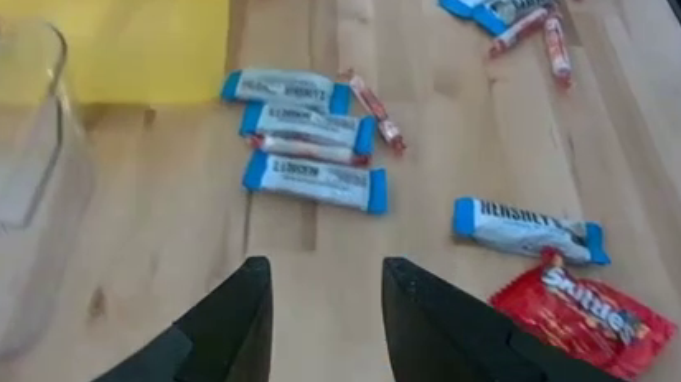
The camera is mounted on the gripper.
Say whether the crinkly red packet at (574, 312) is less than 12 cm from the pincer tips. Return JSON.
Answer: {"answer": false}
